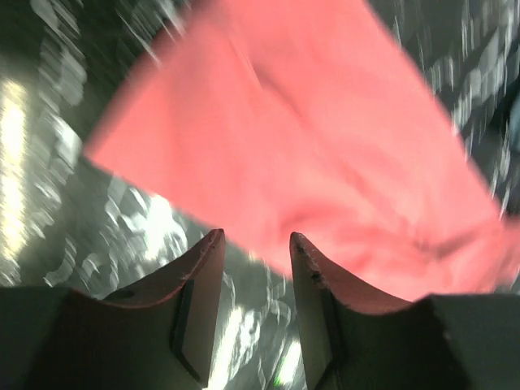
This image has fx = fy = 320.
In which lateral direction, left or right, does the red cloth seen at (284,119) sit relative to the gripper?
Right
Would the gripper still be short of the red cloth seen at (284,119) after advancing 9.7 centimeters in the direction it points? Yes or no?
Yes
